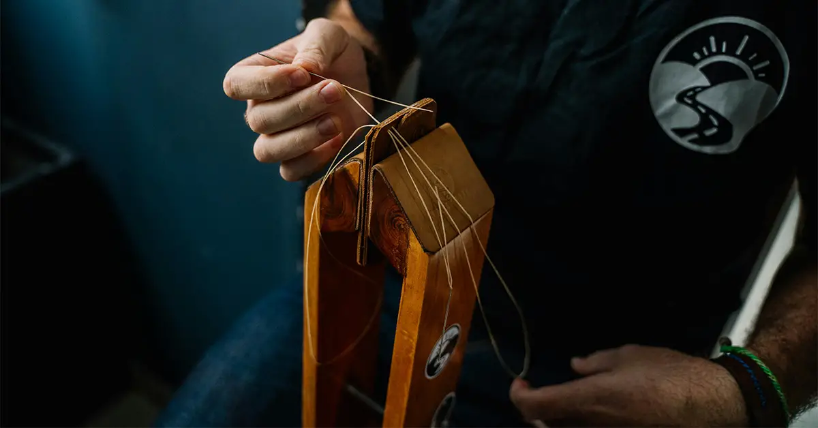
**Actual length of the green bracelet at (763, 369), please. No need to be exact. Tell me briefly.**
Best guess, 8 cm.

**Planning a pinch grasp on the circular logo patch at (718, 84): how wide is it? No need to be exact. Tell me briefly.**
My estimate is 11 cm.

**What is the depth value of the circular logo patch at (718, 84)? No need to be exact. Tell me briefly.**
Approximately 62 cm.

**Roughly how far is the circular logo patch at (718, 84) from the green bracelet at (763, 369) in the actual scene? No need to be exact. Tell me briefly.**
Best guess: 22 cm.

